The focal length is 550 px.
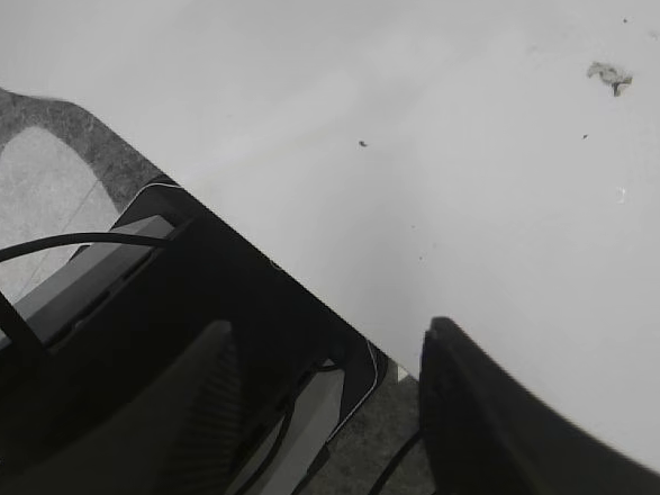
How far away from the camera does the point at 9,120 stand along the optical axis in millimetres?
1100

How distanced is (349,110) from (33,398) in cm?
37.3

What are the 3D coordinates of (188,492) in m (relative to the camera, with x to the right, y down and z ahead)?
(-0.021, 0.036, 0.084)

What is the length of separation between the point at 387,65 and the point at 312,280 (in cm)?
13.4

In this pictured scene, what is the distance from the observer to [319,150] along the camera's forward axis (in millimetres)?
324

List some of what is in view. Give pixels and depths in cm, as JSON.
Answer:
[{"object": "speckled grey floor", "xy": [36, 140], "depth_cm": 109.9}]

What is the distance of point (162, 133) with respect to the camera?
33.1 centimetres

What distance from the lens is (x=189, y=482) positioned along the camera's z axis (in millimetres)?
85

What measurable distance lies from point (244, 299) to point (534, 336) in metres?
0.502

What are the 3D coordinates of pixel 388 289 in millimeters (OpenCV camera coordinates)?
(35, 25, 330)

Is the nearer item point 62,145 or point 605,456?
point 605,456

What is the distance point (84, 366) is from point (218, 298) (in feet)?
0.699

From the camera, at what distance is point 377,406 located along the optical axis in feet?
3.481

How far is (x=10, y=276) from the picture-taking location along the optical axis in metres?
1.160

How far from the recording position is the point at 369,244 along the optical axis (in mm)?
328

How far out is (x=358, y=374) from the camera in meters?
0.944

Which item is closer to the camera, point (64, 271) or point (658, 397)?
point (658, 397)

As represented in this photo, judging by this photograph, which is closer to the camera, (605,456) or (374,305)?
(605,456)
